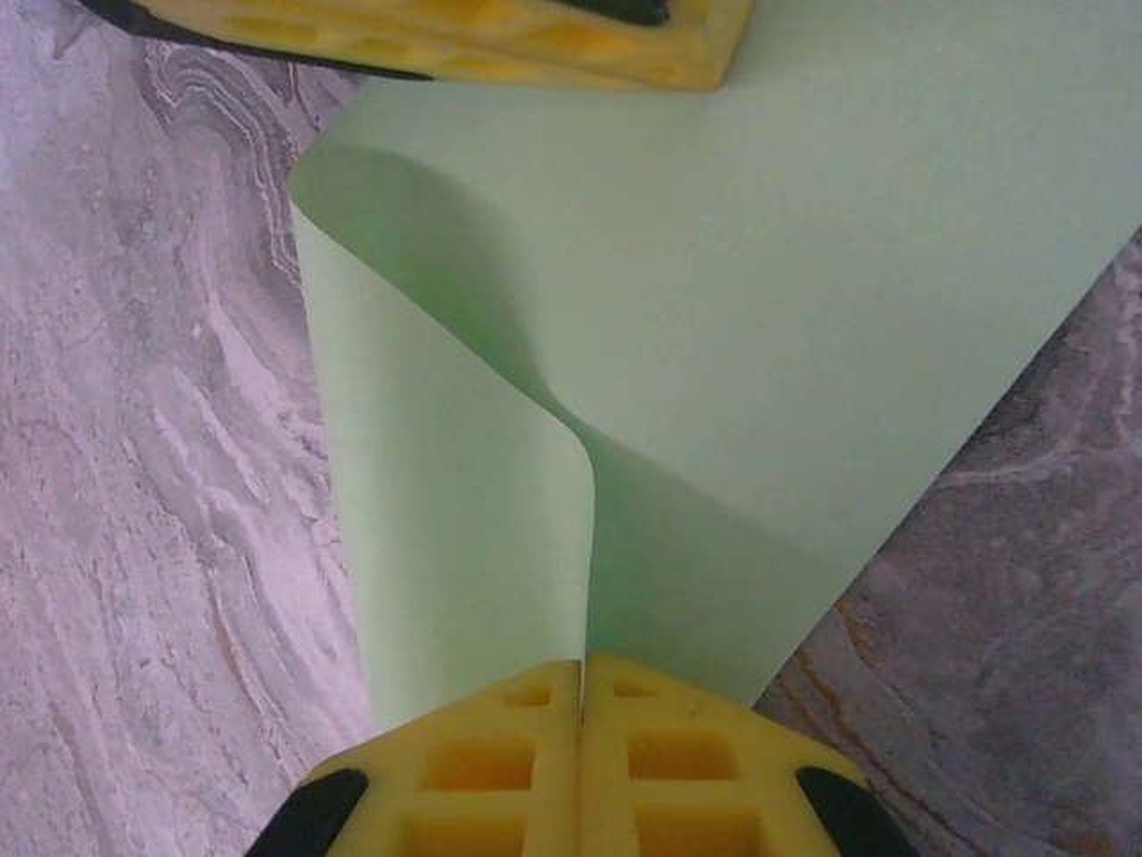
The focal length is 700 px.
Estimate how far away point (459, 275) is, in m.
0.10
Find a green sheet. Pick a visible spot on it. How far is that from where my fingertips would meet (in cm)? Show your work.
Where the fingertips would meet: pixel (581, 693), depth: about 9.3 cm
Green sheet: pixel (655, 349), depth: about 9.2 cm
Forward = object depth - fingertip depth = 9.2 - 9.3 = -0.1 cm
Right of the fingertips: about 1.0 cm
Down from the fingertips: about -4.6 cm
Distance = sqrt(forward^2 + right^2 + down^2) = sqrt((-0.1)^2 + 1.0^2 + (-4.6)^2) = 4.7 cm
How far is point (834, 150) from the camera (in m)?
0.08
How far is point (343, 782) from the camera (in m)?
0.06
